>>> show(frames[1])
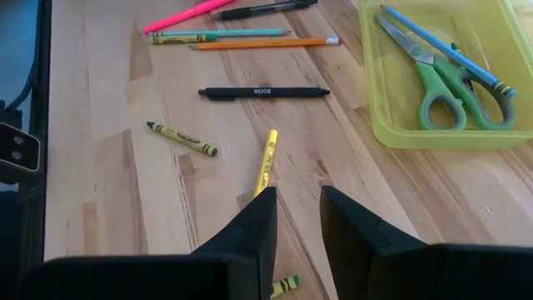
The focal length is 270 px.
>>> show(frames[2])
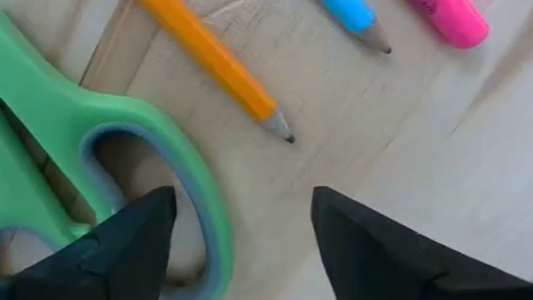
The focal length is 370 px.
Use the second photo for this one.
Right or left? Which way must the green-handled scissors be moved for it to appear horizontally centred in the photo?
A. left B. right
B
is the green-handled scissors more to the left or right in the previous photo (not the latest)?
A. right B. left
A
